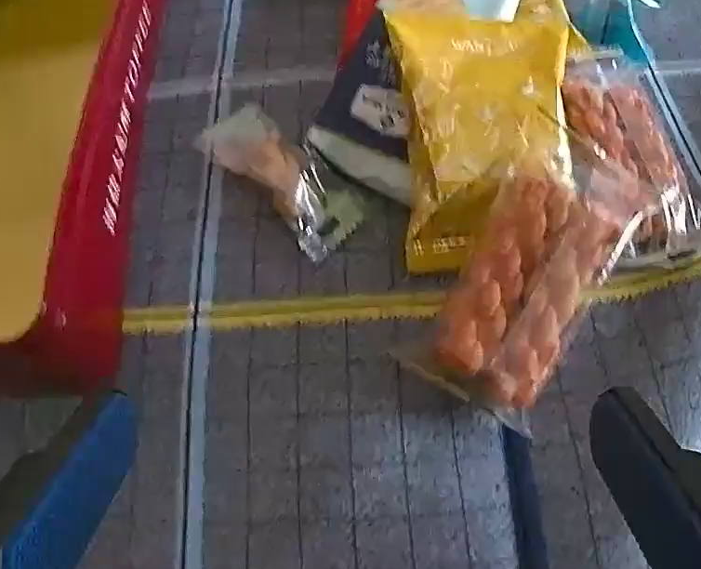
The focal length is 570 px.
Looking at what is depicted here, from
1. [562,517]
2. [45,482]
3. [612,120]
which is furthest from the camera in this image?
[612,120]

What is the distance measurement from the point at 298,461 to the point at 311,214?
0.084 metres

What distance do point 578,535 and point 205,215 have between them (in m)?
0.172

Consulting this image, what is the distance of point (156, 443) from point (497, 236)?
0.129m

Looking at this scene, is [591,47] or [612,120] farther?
[591,47]

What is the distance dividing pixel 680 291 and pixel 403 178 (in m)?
0.111

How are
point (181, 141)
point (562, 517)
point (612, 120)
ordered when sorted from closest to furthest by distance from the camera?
point (562, 517)
point (612, 120)
point (181, 141)

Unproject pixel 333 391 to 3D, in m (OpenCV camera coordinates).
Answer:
(-0.006, 0.035, 0.182)

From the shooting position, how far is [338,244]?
0.205 metres

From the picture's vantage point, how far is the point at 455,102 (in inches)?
7.31

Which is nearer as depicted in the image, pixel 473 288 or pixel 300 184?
pixel 473 288

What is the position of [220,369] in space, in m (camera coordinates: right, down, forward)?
(-0.043, 0.029, 0.187)

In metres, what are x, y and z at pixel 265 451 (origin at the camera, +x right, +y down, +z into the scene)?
(-0.027, 0.053, 0.174)

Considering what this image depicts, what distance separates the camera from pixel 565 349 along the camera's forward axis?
183 mm

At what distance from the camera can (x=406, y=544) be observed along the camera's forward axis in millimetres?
156

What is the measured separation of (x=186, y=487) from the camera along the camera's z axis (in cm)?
17.0

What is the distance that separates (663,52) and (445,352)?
0.669ft

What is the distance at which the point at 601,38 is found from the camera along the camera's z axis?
23.1 centimetres

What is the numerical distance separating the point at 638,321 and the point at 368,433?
0.329ft

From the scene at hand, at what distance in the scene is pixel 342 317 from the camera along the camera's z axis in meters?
0.193

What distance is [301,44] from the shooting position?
247 mm

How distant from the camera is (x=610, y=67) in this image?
22.0 cm
